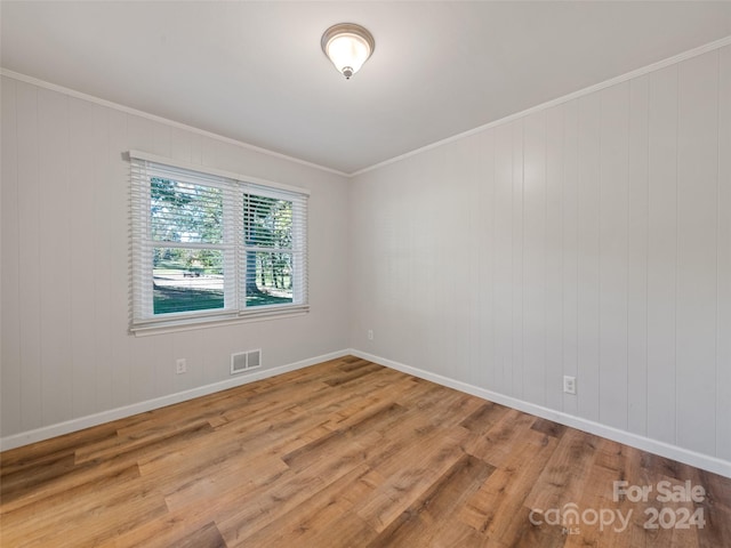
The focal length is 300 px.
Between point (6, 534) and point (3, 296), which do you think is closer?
point (6, 534)

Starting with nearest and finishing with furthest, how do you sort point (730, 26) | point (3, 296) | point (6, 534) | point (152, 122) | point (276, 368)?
point (6, 534) < point (730, 26) < point (3, 296) < point (152, 122) < point (276, 368)

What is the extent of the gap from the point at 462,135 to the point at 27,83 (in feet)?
11.1

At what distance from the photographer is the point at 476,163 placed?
2.86 m

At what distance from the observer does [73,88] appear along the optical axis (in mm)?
2219

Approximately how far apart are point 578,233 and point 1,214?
406 cm

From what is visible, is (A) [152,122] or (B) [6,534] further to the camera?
(A) [152,122]

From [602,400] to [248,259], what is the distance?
3.37 m

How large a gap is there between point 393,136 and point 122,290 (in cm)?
278

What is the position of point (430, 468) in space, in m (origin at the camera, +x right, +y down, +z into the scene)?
(0.40, 1.21, 1.87)

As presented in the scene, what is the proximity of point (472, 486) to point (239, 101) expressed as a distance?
309cm

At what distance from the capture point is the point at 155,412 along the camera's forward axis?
2.57 m

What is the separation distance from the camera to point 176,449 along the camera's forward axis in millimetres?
2070

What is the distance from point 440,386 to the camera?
10.3 feet

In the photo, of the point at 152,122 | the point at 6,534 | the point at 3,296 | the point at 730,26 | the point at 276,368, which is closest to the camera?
the point at 6,534

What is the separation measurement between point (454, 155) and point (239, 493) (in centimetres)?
318

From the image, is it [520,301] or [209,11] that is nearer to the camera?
[209,11]

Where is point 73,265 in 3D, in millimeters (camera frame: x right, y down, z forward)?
(-2205, -65, 2283)

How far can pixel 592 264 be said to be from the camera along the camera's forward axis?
2.24 metres

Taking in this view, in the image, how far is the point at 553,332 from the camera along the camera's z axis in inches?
95.8

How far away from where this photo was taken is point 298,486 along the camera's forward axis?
1719 mm

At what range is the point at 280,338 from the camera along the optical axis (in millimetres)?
3506

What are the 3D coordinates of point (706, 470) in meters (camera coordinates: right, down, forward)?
(2.06, 1.19, 1.82)
